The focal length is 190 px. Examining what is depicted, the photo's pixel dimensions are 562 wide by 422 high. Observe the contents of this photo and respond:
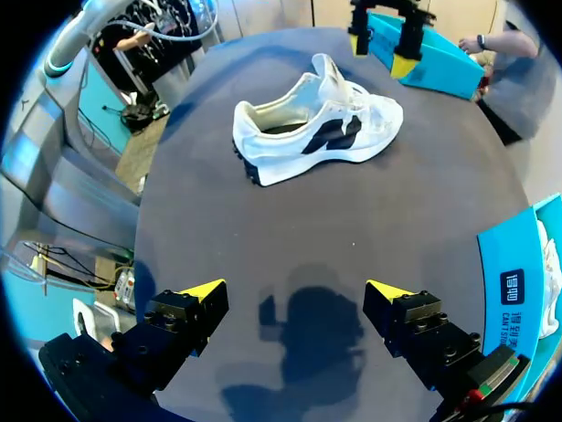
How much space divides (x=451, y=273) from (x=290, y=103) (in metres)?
0.36

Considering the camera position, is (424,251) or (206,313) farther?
(424,251)

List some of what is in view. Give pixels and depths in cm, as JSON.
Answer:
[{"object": "tongue", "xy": [332, 73], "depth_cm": 21.1}]

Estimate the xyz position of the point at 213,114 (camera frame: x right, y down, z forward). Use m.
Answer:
(-0.162, -0.225, 0.391)

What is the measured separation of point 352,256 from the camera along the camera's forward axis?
23.9 cm

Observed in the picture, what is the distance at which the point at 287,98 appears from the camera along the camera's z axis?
0.783 feet

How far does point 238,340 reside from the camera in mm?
221

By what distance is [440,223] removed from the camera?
0.743ft

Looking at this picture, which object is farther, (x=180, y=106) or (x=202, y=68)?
(x=202, y=68)

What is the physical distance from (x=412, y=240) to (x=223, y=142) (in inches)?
14.58

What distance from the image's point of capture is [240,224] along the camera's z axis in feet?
0.92

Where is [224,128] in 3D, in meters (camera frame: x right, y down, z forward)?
(-0.121, -0.172, 0.364)

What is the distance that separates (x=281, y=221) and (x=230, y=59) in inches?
25.04

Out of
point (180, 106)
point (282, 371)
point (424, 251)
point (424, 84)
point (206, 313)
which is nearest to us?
point (206, 313)

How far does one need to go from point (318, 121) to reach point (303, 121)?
3.01 inches

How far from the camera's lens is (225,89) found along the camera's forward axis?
1.404 feet

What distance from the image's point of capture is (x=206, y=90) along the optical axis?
0.45 metres

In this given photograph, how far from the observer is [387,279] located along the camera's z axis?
218 millimetres
